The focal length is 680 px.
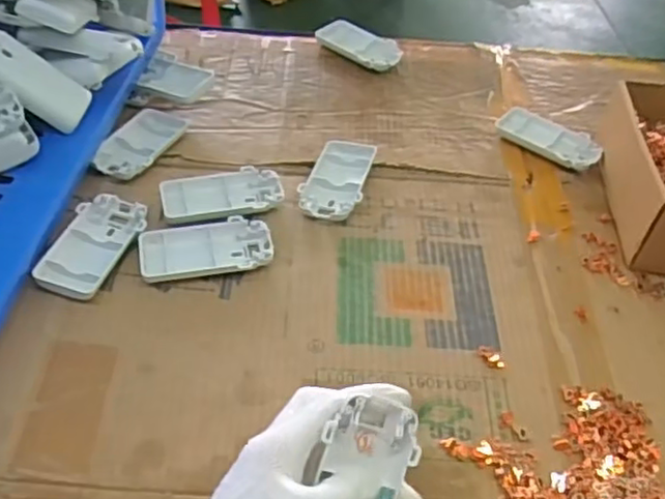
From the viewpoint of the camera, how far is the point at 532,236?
1.803ft

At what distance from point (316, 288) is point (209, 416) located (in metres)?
0.124

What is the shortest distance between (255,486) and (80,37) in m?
0.387

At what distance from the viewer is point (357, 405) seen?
35.1 centimetres

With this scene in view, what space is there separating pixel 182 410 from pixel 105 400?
4.9 centimetres

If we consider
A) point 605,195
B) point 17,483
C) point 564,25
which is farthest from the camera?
point 564,25

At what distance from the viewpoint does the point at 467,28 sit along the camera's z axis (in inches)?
82.19

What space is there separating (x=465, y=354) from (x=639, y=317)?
141 millimetres

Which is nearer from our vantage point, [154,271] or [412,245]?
[154,271]

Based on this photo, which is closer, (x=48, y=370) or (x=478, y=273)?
(x=48, y=370)

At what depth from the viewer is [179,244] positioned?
50.1 centimetres

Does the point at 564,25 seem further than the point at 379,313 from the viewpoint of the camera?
Yes

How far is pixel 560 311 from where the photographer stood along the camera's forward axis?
499 millimetres

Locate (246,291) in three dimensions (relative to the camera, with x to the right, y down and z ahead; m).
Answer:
(-0.062, 0.030, 0.490)

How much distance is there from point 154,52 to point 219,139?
122 mm

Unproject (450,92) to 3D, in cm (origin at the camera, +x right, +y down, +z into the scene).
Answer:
(11.8, -15.8, 68.6)

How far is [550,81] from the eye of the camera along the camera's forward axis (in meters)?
0.713

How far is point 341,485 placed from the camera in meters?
0.336

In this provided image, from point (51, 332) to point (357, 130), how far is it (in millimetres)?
322

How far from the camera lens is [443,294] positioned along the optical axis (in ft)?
1.638

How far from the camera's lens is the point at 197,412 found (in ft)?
1.386

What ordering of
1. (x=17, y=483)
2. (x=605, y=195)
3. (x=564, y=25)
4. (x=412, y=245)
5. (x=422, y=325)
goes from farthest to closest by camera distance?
1. (x=564, y=25)
2. (x=605, y=195)
3. (x=412, y=245)
4. (x=422, y=325)
5. (x=17, y=483)

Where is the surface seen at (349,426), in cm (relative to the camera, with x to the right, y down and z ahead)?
(0.9, 9.2, 35.6)
